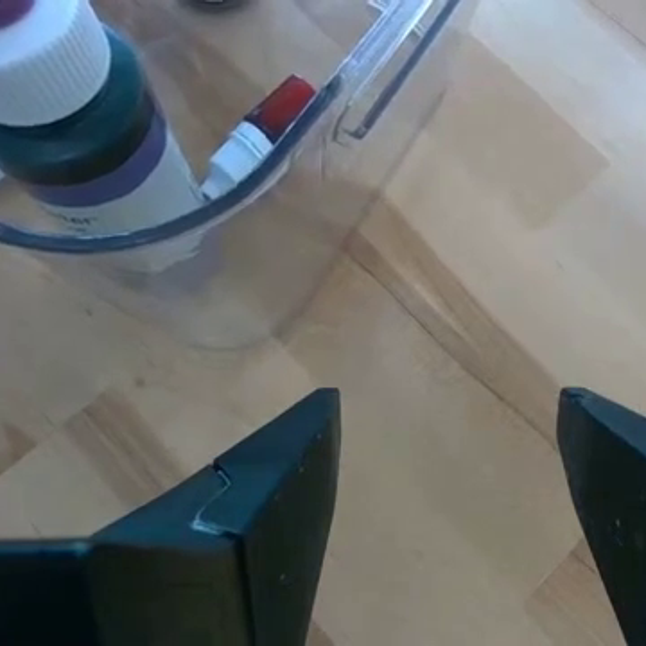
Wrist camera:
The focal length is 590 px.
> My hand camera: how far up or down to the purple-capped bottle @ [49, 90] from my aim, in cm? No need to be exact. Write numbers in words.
Up: six centimetres.
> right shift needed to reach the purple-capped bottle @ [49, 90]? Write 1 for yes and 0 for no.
0
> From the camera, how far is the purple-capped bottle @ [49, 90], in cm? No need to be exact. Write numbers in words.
Nine centimetres.
